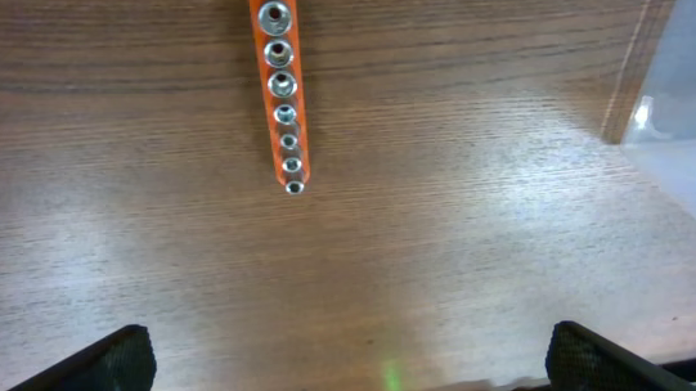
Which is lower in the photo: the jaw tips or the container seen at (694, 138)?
In the photo, the jaw tips appear lower than the container seen at (694, 138).

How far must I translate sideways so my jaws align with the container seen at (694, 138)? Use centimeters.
From here, 21.0 centimeters to the right.

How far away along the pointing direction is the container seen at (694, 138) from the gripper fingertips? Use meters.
About 0.175 meters, forward only.

